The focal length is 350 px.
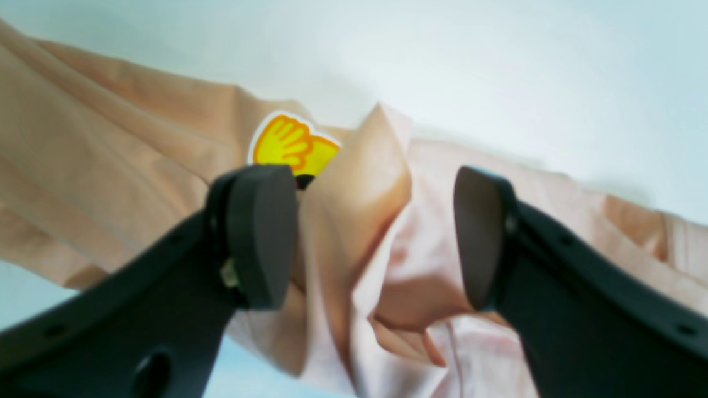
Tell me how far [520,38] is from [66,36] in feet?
0.924

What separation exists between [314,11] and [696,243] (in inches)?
10.99

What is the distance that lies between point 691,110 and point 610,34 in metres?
0.073

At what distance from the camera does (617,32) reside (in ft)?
0.724

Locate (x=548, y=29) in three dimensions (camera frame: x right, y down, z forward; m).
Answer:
(0.127, -0.111, 0.221)

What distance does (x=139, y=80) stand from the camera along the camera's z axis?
20.9 cm

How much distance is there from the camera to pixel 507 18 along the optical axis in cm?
22.1

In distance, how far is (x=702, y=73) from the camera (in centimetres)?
21.8

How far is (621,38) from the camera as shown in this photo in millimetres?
220

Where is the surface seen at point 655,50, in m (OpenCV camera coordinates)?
(0.201, -0.099, 0.220)

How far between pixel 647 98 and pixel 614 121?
1.10 inches

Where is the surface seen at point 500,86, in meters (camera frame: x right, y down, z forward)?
(0.094, -0.072, 0.219)

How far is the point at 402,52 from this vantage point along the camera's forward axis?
21.9 cm

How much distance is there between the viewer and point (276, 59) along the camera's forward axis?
0.218 metres

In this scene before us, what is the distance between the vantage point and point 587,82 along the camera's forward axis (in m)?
0.219

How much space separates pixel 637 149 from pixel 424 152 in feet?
0.466

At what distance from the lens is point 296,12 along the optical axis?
0.720 feet

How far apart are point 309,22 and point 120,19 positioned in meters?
0.115
